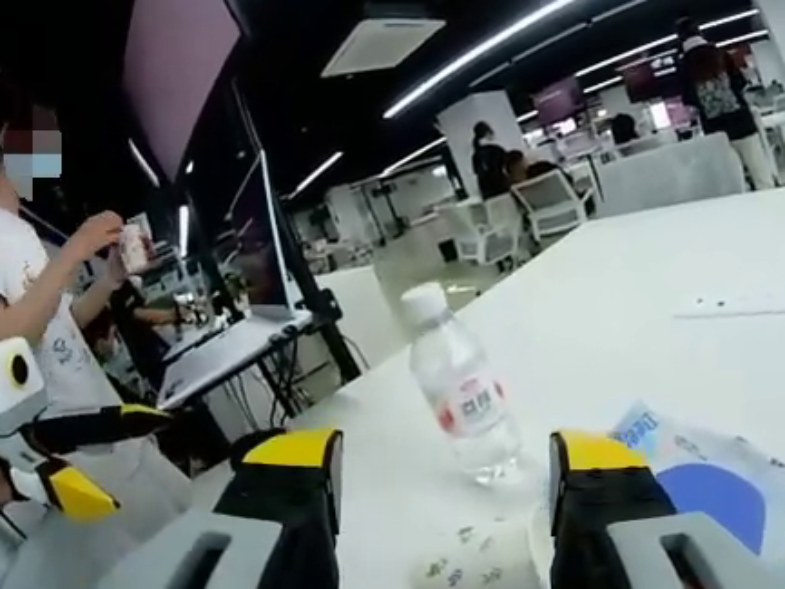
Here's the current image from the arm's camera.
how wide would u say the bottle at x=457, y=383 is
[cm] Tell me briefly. Roughly 5.2 cm.
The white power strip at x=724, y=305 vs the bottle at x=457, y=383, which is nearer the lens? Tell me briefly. The bottle sits closer.
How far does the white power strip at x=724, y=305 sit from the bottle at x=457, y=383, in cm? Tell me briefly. Around 35.6 cm.
